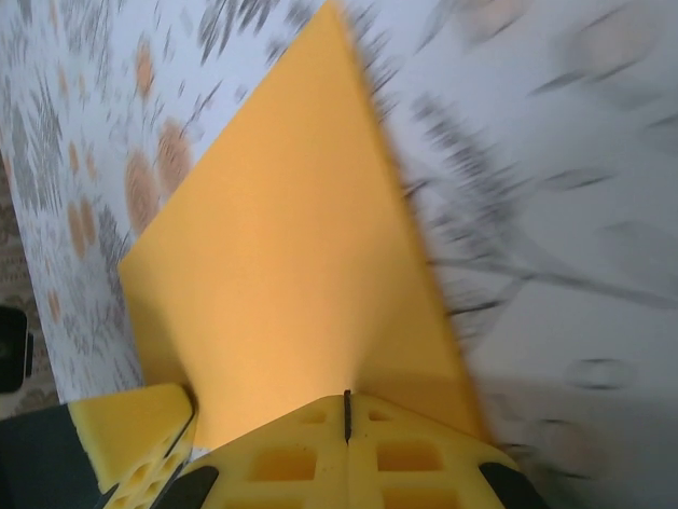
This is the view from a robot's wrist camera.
Range to the spot at pixel [166, 170]? Round it.

0.15 m.

Order the spot at pixel [39, 383] and the sheet located at [286, 288] by distance to the camera: which is closest?

The sheet located at [286, 288].

Of the spot at pixel [336, 344] and the spot at pixel [126, 265], which lies nearer to the camera?

The spot at pixel [336, 344].

Next: the spot at pixel [460, 384] or the spot at pixel [41, 428], which is closer to the camera?

The spot at pixel [460, 384].

What is the depth value of the spot at pixel [107, 13]? Round it.

0.17 m.

